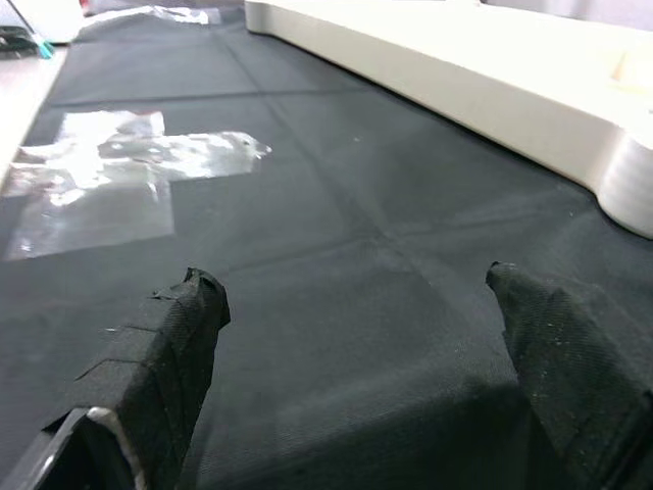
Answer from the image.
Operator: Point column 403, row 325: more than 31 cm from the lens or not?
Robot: no
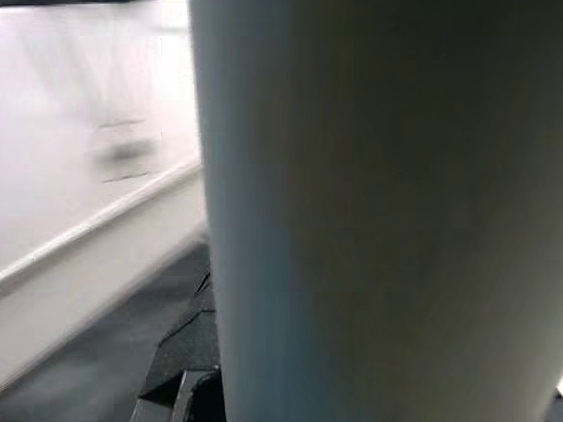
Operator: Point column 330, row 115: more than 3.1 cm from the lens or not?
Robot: yes
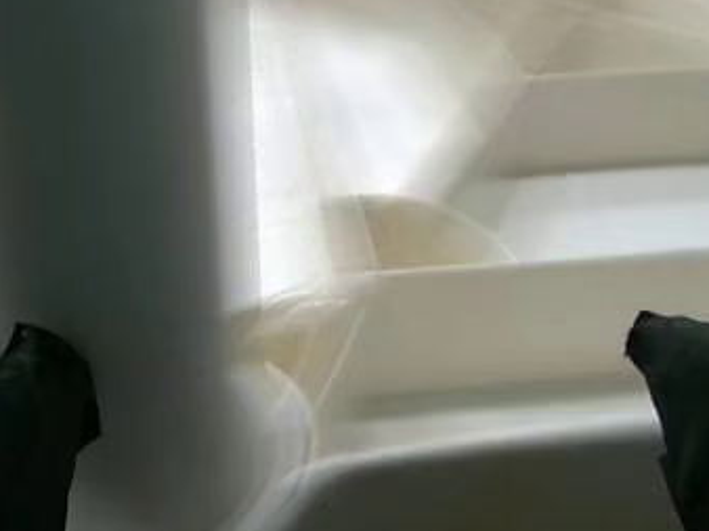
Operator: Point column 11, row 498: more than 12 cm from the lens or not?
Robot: no
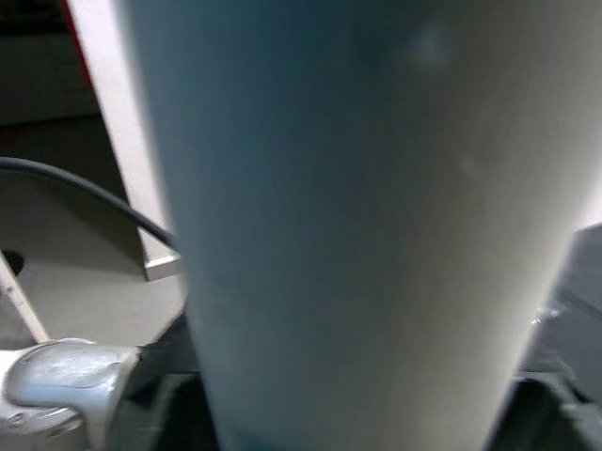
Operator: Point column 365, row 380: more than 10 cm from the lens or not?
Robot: no
